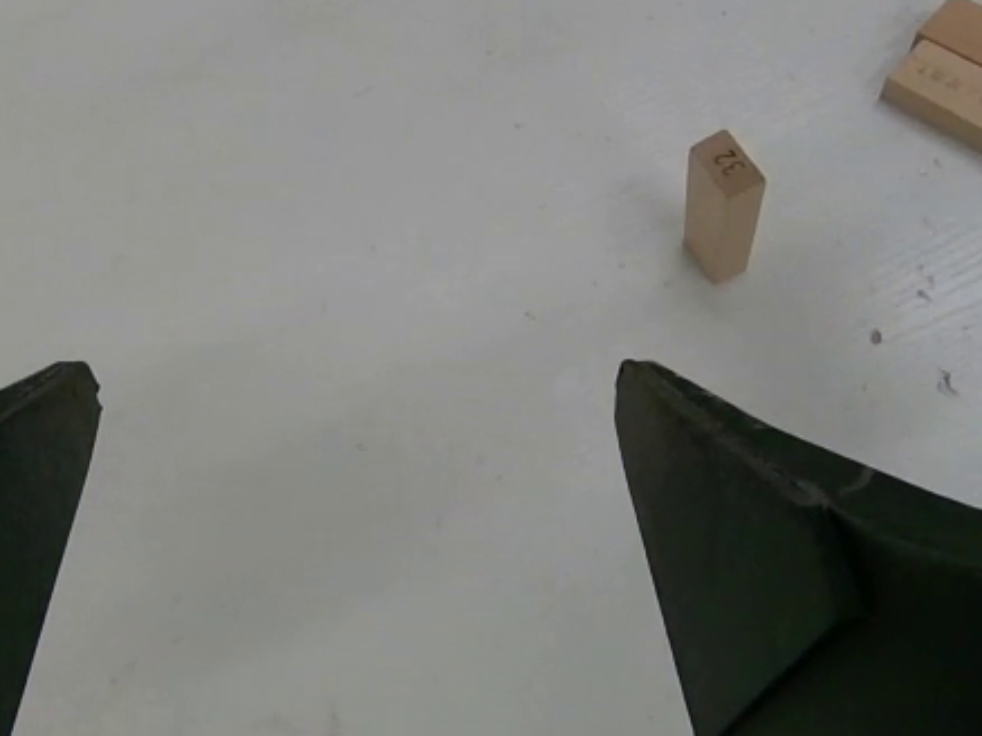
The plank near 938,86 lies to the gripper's right.
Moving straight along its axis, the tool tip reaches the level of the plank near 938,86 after 19.6 centimetres.
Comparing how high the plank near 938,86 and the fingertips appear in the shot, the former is higher.
